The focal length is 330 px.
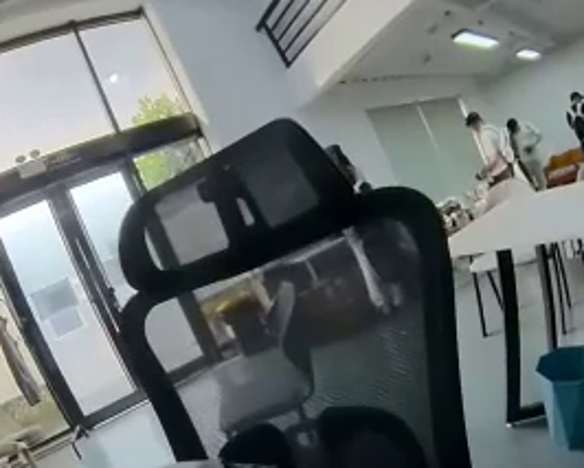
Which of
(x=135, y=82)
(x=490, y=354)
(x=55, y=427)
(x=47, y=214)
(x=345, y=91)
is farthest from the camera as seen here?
(x=345, y=91)

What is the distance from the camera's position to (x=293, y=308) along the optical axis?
46.2 centimetres

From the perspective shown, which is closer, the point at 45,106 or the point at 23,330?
the point at 23,330

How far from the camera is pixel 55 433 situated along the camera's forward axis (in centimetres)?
228.2

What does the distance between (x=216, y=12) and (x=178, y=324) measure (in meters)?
4.752

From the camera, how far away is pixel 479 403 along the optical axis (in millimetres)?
1308

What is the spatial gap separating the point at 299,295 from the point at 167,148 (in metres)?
3.641

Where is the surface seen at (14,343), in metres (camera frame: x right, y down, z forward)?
(-2.309, 0.850, 2.056)

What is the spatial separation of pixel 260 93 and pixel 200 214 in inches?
154.53

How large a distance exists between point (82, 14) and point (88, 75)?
0.912 metres

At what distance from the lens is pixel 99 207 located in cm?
310.0

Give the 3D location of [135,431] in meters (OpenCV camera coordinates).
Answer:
(-1.283, 1.646, 2.239)

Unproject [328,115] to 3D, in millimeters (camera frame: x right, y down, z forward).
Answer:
(500, -1570, 4460)

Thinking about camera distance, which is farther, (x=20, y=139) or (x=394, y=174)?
(x=394, y=174)

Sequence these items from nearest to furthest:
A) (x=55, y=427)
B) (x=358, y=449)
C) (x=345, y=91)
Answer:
(x=358, y=449), (x=55, y=427), (x=345, y=91)

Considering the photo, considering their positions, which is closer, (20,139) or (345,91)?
(20,139)

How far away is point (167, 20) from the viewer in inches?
144.74

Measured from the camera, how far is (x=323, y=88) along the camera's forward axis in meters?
3.825

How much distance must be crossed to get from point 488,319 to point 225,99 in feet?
11.121

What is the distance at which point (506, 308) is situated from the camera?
1.058 m

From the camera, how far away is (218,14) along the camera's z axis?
403.8cm

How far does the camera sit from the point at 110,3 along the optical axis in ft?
11.387

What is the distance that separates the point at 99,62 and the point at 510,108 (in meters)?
6.777
